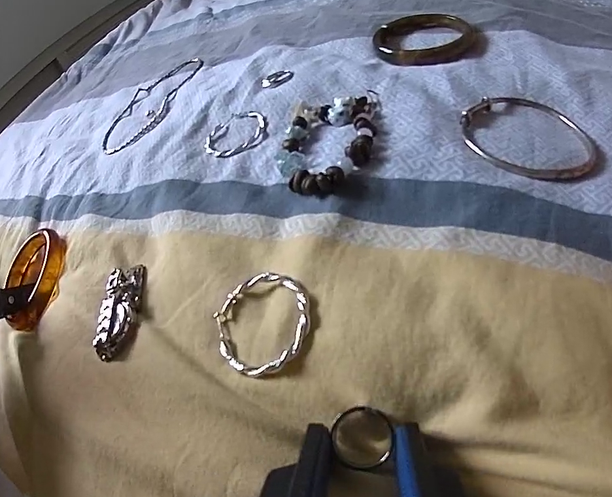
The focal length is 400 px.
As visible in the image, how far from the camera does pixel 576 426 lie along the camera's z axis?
8.5 cm

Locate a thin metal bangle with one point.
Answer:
(530, 138)

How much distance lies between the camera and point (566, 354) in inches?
3.96

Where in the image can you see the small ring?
(363,435)

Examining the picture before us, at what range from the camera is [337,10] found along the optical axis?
1.242 ft

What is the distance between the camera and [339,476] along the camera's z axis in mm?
100

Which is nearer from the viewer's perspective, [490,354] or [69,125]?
[490,354]

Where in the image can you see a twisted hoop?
(265,325)

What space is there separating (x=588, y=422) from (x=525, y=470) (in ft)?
0.082

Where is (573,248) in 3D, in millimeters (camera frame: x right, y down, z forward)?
(97, -4, 125)

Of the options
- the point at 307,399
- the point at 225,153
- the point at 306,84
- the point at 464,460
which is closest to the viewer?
the point at 464,460

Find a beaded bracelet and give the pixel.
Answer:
[333,141]

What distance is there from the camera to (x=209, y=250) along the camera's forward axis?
182mm

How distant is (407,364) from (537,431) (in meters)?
0.044

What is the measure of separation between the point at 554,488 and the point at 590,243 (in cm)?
9.3

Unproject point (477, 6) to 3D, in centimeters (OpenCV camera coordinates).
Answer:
(14.2, -23.2, 29.6)

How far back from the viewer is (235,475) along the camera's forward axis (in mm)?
109

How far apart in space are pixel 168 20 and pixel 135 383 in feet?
2.660

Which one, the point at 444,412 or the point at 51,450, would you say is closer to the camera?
the point at 444,412

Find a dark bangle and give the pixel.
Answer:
(428, 38)

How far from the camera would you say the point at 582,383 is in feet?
0.306

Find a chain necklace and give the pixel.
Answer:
[149, 103]

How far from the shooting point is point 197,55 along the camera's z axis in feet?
1.402
